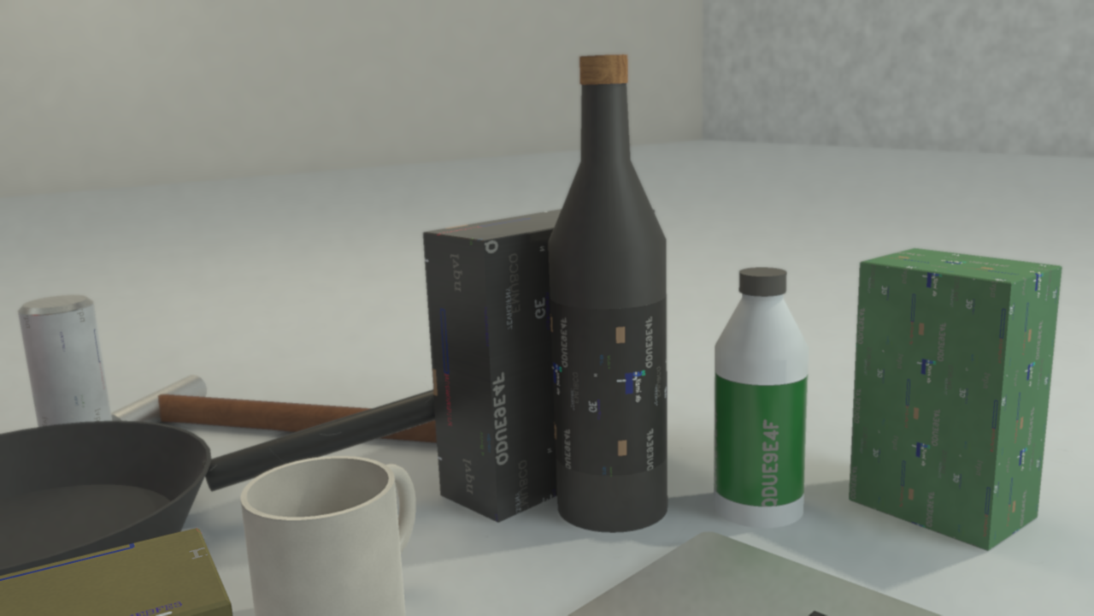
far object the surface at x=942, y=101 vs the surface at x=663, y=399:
surface at x=942, y=101
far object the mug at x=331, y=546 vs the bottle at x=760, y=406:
bottle
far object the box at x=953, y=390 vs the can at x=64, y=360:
can
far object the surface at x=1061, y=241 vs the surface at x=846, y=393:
surface at x=1061, y=241
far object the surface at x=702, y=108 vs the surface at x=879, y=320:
surface at x=702, y=108
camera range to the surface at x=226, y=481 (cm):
62.3
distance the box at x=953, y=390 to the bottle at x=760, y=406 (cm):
11.5
